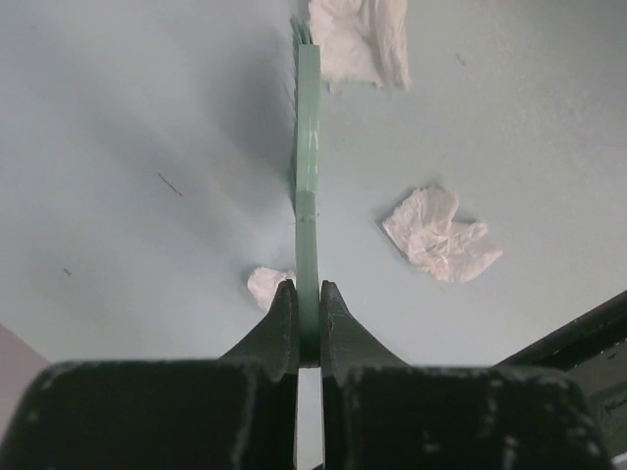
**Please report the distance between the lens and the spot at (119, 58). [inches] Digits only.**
11.1

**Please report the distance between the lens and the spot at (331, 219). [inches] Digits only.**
12.4

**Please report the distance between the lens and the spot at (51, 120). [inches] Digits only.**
11.9

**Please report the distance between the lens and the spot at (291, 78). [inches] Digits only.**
10.9

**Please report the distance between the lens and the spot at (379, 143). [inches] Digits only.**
11.4

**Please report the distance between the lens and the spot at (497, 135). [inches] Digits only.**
11.1

